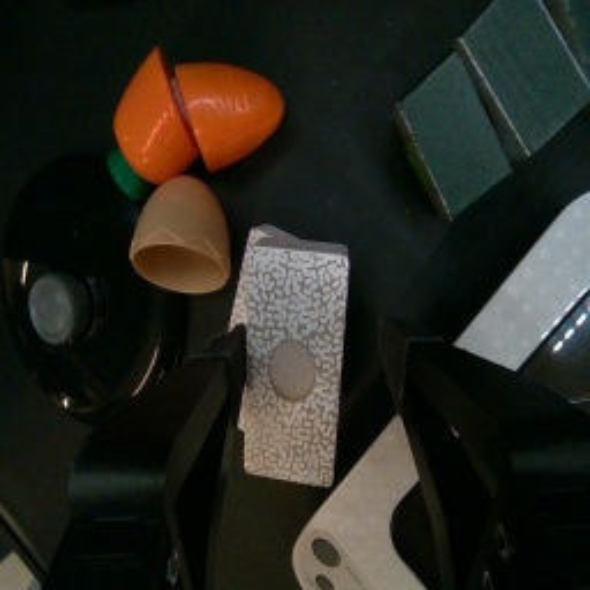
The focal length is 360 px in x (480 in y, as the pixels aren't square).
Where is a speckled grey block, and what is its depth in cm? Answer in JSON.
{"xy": [289, 351], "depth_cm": 14.0}
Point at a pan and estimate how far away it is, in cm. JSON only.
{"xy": [65, 305], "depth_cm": 17.2}
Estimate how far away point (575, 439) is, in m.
0.071
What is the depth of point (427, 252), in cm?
15.7
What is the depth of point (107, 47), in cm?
17.5
